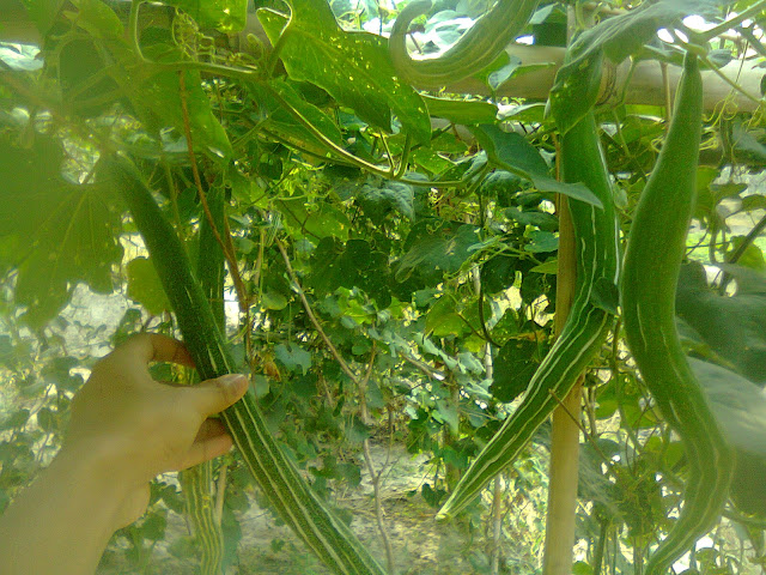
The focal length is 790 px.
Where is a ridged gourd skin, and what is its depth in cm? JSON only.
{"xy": [577, 321], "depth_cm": 67.7}
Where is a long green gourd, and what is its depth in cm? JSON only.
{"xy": [661, 327], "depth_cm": 56.5}
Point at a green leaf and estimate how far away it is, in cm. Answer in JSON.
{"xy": [527, 162], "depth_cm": 67.1}
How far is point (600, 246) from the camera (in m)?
0.68
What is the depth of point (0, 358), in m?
0.70
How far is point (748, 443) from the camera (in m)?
0.49
